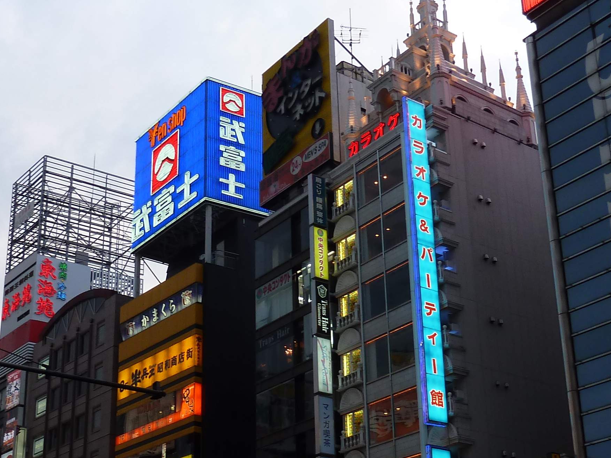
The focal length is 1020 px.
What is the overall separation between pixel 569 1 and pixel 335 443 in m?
25.7

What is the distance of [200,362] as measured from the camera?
6906 centimetres

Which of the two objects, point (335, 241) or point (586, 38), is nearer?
point (586, 38)

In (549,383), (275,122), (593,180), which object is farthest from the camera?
(275,122)

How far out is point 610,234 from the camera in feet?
150

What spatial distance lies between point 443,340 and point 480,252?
671 cm

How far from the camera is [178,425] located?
68.8 meters

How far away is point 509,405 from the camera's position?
178 ft

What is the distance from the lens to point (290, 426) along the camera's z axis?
58855mm

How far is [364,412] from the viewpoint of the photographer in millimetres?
53874

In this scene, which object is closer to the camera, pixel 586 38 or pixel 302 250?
pixel 586 38

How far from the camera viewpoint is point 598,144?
47.9m

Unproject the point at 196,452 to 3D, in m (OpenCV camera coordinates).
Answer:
(-7.26, 14.80, 66.40)

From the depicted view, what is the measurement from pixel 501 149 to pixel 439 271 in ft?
37.3

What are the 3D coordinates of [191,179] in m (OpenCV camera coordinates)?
(-8.82, -3.74, 79.27)

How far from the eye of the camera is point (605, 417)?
43.2 metres

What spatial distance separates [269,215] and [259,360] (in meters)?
15.2

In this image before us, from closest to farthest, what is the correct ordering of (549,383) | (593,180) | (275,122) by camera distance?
(593,180) → (549,383) → (275,122)

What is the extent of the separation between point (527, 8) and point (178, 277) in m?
32.8

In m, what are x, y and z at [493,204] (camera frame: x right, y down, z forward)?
(10.90, -1.35, 60.03)

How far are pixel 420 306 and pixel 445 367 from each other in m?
3.40

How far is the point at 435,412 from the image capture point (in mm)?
50295

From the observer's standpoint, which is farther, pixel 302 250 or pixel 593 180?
pixel 302 250
